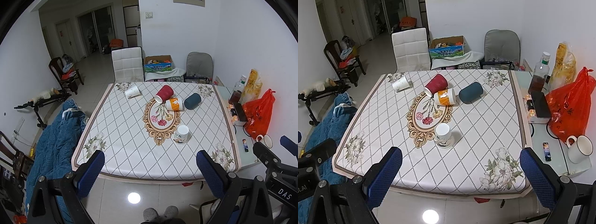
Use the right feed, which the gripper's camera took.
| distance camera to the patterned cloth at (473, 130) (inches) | 23.3 |
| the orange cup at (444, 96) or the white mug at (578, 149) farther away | orange cup |
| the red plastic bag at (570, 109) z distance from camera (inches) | 18.2 |
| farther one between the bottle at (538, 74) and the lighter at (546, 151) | bottle |
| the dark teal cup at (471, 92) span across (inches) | 3.2 |
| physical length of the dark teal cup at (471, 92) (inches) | 4.9 |
